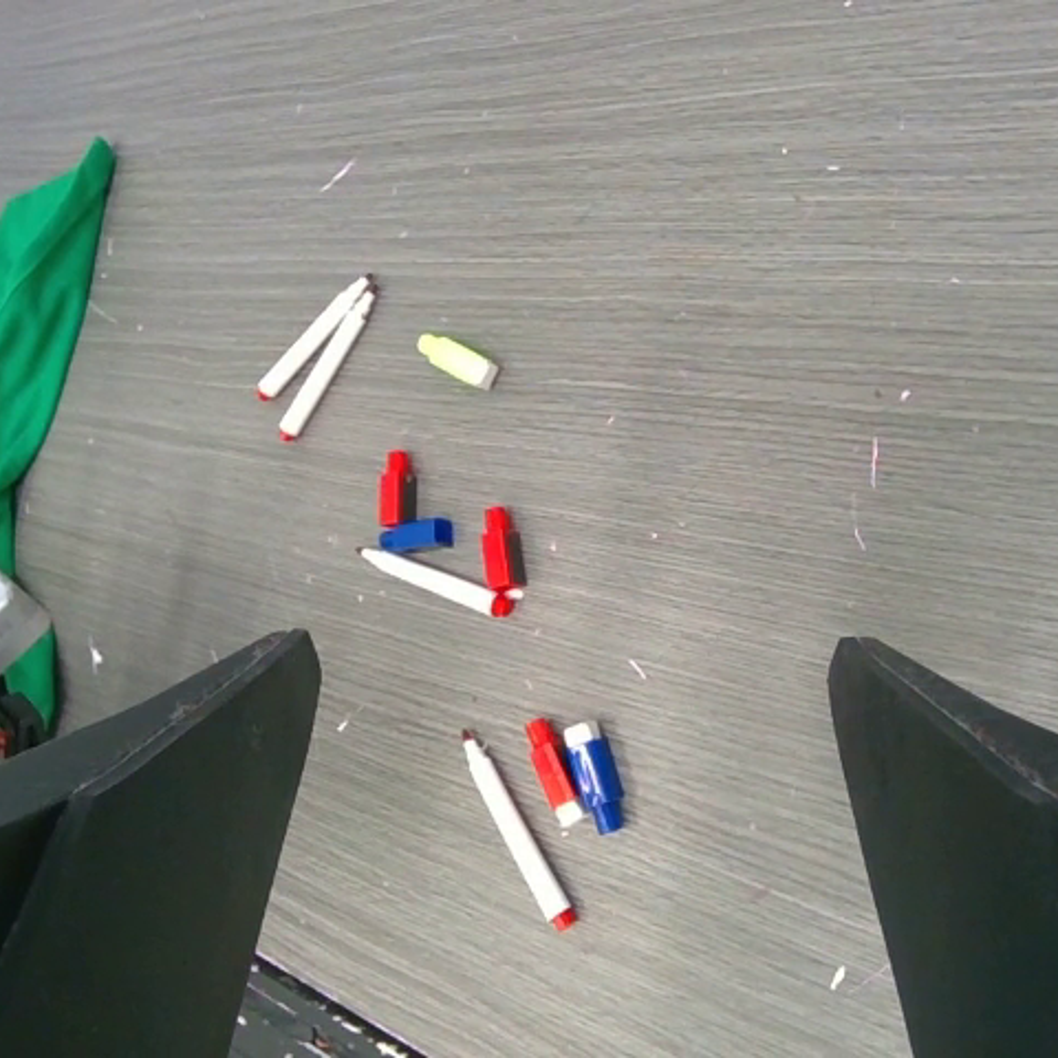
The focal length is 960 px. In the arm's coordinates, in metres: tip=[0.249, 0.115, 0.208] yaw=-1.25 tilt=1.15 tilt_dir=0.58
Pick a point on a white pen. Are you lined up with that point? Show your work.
White pen: at (503, 810)
Where the gripper would land if lowered vertically: (870, 698)
Error right in the picture ≈ -0.143 m
Error up in the picture ≈ -0.041 m
Picture right, in the arm's axes = (cos(yaw), sin(yaw)) = (cos(-1.25), sin(-1.25)) = (0.315, -0.949)
Picture up, in the arm's axes = (-sin(yaw), cos(yaw)) = (0.949, 0.315)
Move = error right × picture right + error up × picture up = -0.143 × (0.315, -0.949) + (-0.041) × (0.949, 0.315) = (-0.084, 0.123) m
Goal = tip + move = (0.249, 0.115) + (-0.084, 0.123) = (0.165, 0.238) m
Distance to move = √((-0.084)² + 0.123²) = 0.149 m
Lined up (within 0.02 m)? 0.149 ≥ 0.02, so no
